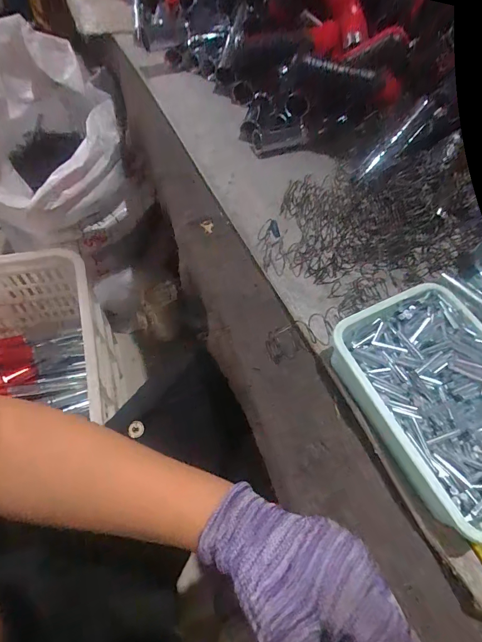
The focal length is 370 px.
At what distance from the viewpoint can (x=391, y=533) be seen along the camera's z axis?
10.25 inches

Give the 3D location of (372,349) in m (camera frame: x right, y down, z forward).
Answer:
(0.103, 0.022, 0.290)

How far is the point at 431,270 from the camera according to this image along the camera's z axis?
380mm

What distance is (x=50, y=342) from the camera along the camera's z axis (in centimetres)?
81.2

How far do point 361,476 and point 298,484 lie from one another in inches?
1.91

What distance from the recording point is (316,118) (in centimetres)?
44.9

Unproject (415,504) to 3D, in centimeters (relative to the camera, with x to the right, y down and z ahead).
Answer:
(12.8, 13.5, 27.2)

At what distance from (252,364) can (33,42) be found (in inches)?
28.87

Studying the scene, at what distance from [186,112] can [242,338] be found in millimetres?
340

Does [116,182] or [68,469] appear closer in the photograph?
[68,469]

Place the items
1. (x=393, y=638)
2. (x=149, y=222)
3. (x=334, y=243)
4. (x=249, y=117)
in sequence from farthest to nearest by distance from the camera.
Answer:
1. (x=149, y=222)
2. (x=249, y=117)
3. (x=334, y=243)
4. (x=393, y=638)

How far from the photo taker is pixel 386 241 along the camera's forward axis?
391 mm

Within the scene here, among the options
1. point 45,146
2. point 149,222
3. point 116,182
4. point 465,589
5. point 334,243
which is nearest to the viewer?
point 465,589

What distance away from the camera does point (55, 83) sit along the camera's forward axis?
0.72m

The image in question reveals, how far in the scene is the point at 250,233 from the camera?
15.05 inches

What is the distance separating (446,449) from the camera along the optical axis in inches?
10.17

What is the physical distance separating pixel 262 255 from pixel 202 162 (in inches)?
5.86

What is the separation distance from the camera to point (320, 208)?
399 mm

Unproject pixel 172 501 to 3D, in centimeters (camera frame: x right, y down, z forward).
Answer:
(-4.5, 11.9, 24.4)

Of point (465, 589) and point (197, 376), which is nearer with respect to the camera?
point (465, 589)

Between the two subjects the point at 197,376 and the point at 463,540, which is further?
the point at 197,376

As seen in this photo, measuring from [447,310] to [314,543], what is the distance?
210 millimetres

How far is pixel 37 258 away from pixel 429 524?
70.1 cm
